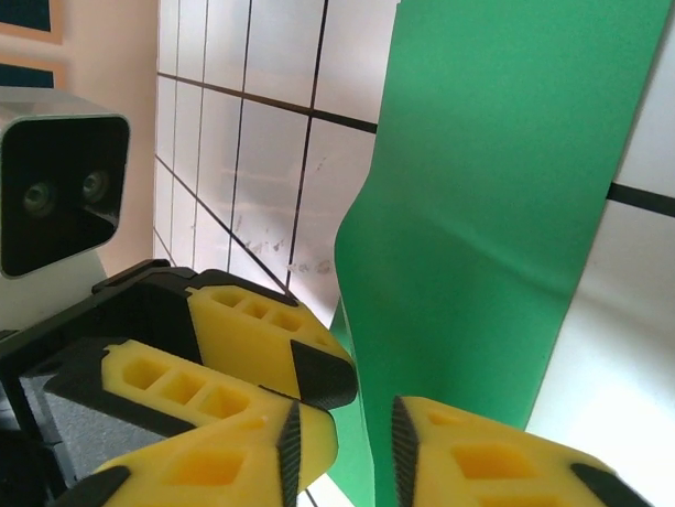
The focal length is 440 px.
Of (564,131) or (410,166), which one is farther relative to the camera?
(410,166)

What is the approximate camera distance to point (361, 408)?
7.63 inches

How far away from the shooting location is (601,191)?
104mm

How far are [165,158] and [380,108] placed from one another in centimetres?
40.8

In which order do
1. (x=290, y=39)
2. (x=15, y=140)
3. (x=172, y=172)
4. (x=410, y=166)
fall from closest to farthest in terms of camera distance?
(x=15, y=140) < (x=410, y=166) < (x=290, y=39) < (x=172, y=172)

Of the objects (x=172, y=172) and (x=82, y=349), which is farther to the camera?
(x=172, y=172)

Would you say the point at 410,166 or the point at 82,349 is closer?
the point at 82,349

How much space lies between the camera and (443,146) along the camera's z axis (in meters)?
0.147

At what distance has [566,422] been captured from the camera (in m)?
0.114

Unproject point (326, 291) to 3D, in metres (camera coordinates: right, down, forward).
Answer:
(-0.005, 0.019, 0.216)

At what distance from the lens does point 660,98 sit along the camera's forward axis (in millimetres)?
93

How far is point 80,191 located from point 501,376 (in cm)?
13.6

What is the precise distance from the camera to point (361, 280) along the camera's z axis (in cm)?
19.0

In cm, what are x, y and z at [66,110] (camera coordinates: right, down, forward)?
(-7.1, -3.8, 11.4)

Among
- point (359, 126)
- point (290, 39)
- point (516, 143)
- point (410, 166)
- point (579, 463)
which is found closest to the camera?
point (579, 463)

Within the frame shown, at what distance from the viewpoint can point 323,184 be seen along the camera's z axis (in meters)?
0.214

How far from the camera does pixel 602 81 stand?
0.338 ft

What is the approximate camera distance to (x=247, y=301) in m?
0.155

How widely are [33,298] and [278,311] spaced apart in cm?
7.7

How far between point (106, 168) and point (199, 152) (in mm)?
272

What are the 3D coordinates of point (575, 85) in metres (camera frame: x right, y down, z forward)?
(0.060, -0.042, 0.109)

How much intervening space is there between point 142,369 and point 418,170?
0.110 m

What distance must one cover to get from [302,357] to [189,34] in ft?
1.235
